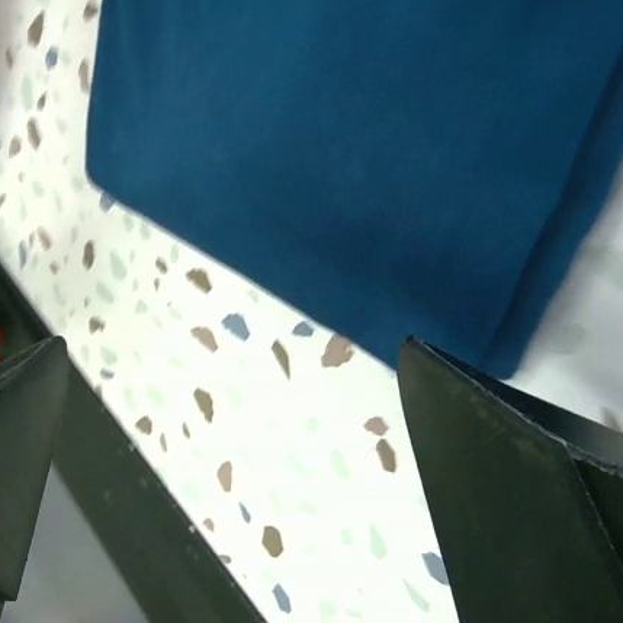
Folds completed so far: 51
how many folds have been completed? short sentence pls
51 folds have been completed so far.
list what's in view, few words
folded blue cloth, speckled terrazzo-look surface, dark gripper jaws
Forward distance along the tool axis, fingertips to the spot at (385, 115), in cm? A rough figure will do. Reply in plain English.
8 centimetres in the pointing direction.
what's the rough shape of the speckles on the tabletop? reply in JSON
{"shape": "irregular chips"}
Give the lateral move that would center the gripper on the spot at (385, 115). I need it in cm. A rough figure will do. Reply in plain English.
Roughly 5 centimetres right for the spot at (385, 115).
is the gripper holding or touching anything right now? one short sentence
The gripper isn't clearly holding anything; its jaws are open, with one right by the edge of the blue cloth.
